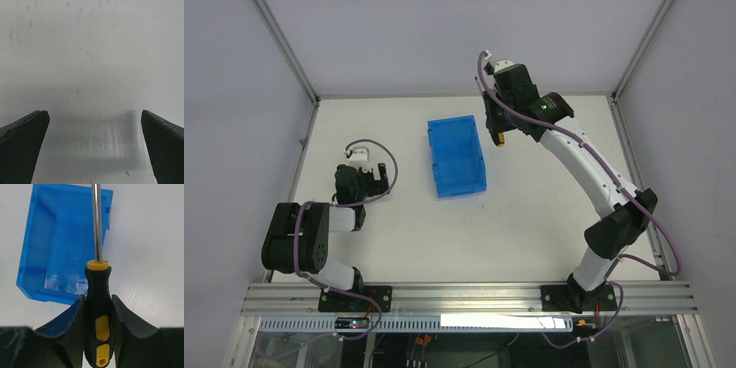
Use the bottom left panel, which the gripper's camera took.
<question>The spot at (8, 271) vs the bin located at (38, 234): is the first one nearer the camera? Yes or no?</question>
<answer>No.</answer>
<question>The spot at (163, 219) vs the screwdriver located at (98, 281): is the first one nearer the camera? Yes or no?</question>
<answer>No.</answer>
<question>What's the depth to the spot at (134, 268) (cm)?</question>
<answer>40.4 cm.</answer>
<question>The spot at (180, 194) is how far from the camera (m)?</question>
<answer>0.386 m.</answer>
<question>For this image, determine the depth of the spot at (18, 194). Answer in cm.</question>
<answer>43.5 cm.</answer>
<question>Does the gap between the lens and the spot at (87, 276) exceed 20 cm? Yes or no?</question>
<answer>No.</answer>
